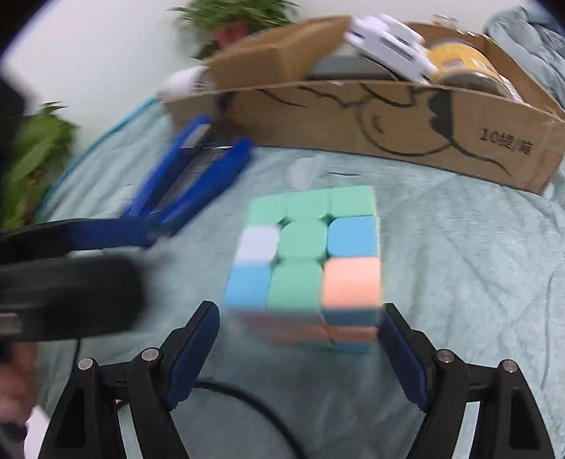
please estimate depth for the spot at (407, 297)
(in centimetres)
About 12.7 centimetres
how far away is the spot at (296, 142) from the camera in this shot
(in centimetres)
About 22.8 centimetres
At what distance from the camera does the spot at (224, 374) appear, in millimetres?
About 126 millimetres
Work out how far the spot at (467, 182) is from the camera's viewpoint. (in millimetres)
About 163 millimetres
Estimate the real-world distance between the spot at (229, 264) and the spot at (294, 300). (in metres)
About 0.097 metres
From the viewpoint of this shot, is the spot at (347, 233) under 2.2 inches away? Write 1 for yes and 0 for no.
0
